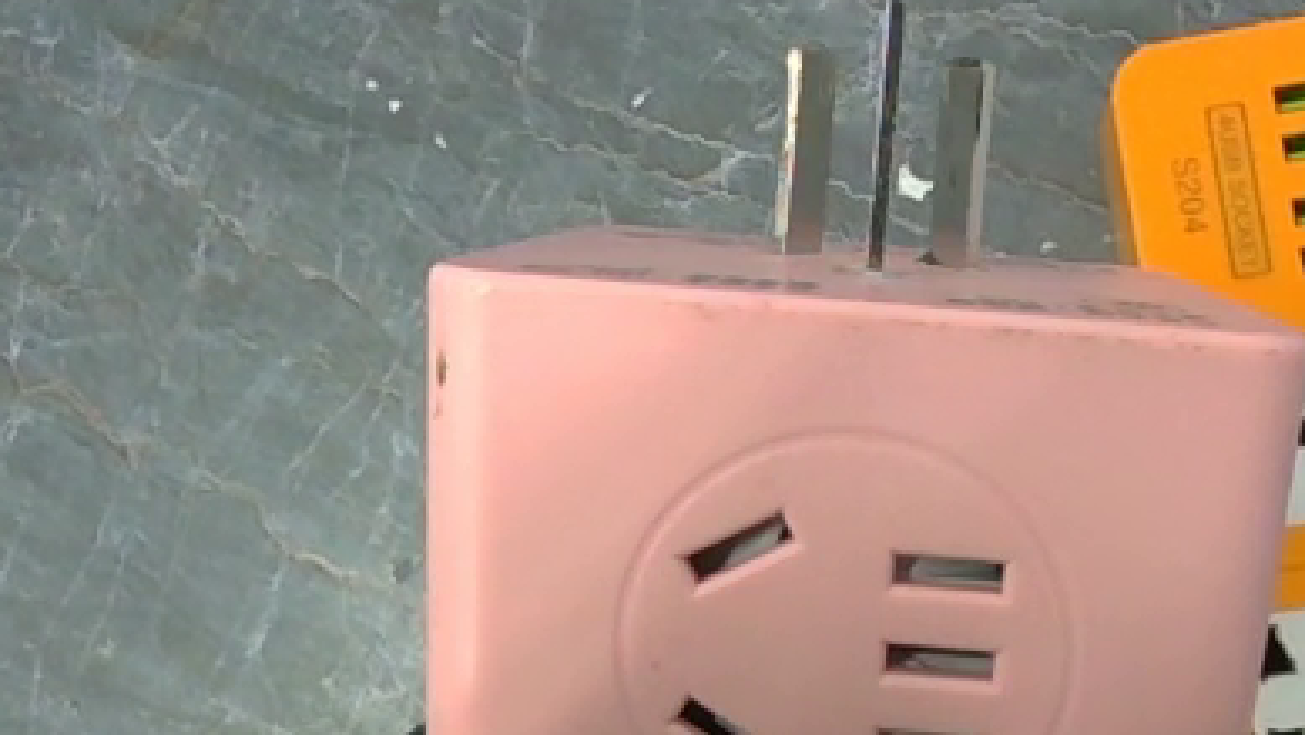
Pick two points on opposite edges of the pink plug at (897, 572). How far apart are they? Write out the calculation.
True size ≈ 5.7 cm
Edge pixels: (430, 533), (1269, 603)
Size in pixels = √((1269 - 430)² + (603 - 533)²) = 842 px
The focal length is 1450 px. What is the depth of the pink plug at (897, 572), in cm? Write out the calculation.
Distance from the camera = focal length × true size / size in pixels = 1450 × 5.7 / 842 = 9.8 cm
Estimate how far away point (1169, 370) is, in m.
0.092
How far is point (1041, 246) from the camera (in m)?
0.308
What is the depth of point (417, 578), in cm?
31.9
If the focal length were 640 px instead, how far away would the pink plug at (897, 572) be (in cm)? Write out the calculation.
Distance from the camera = focal length × true size / size in pixels = 640 × 5.7 / 842 = 4.3 cm
